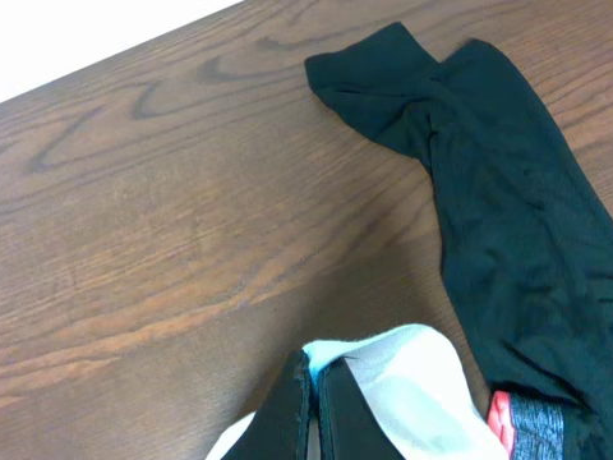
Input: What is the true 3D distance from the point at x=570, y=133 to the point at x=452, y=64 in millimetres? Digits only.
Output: 137
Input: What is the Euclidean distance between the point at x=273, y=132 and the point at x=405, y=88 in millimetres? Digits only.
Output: 145
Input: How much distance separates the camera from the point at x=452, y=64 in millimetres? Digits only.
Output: 430
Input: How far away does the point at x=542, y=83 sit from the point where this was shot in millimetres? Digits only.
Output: 424
